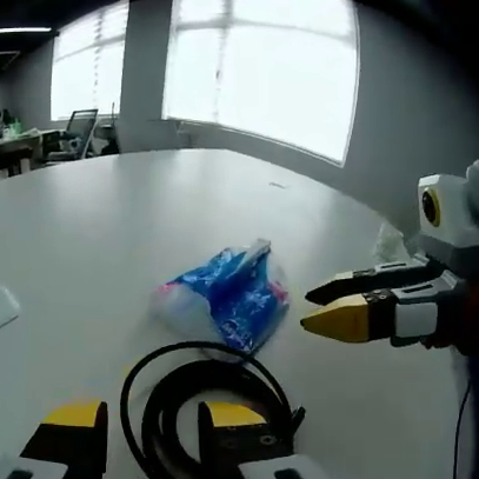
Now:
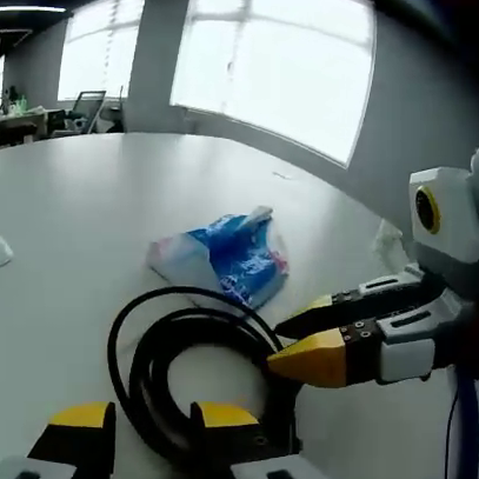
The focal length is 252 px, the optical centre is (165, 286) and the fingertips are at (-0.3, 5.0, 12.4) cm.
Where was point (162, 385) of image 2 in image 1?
[172, 436]
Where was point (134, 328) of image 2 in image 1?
[144, 383]
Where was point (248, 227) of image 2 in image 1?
[247, 266]
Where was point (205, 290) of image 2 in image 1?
[207, 342]
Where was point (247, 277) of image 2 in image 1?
[248, 319]
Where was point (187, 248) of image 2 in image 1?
[187, 298]
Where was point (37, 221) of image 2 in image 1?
[40, 267]
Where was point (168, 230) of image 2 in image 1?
[169, 267]
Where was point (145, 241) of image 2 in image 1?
[146, 285]
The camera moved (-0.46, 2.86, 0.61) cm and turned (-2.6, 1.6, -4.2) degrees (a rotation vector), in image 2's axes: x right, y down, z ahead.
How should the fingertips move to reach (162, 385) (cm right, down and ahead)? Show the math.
Same point in image 1: (172, 436)
Lens distortion: too large to triangulate
Estimated depth ≈ 14.1 cm
Right of the camera ≈ -0.1 cm
Down from the camera ≈ 5.9 cm
From the fingertips = (right, down, depth) - fingertips = (-0.1, 5.9, 14.1) - (-0.3, 5.0, 12.4) = (0.2, 0.9, 1.7) cm
Is that point where the fingertips would close? no
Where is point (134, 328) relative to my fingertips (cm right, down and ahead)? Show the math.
Same point in image 1: (144, 383)
Lens distortion: too large to triangulate
Estimated depth ≈ 17.2 cm
Right of the camera = (x - centre x) · depth / focal length = (134 - 165) · 17.2 / 252 = -2.1 cm
Down from the camera = (y - centre y) · depth / focal length = (328 - 286) · 17.2 / 252 = 2.9 cm
From the fingertips = (right, down, depth) - fingertips = (-2.1, 2.9, 17.2) - (-0.3, 5.0, 12.4) = (-1.8, -2.1, 4.8) cm
Is that point where the fingertips would close? no
